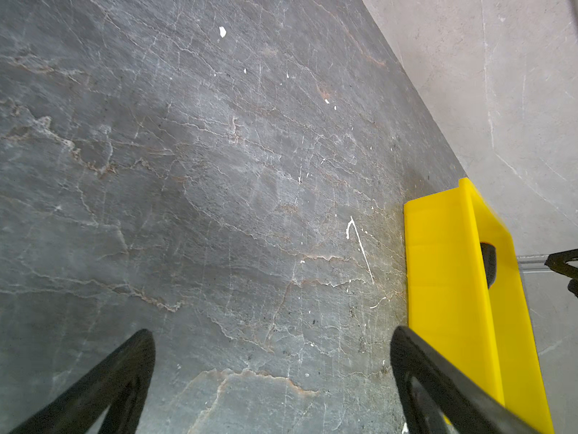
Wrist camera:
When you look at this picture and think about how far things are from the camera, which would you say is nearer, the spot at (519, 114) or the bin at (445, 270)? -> bin at (445, 270)
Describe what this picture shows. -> A gripper's two dark fingers reach in over a dark grey, veined surface with a yellow bin at the right and a lighter grey surface beyond.
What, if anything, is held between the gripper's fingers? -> The gripper isn't holding anything.
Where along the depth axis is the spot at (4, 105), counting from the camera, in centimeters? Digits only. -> 10.3
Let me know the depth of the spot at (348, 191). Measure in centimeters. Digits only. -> 26.9
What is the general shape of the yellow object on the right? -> Box-like with straight sides
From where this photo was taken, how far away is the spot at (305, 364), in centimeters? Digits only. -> 18.5
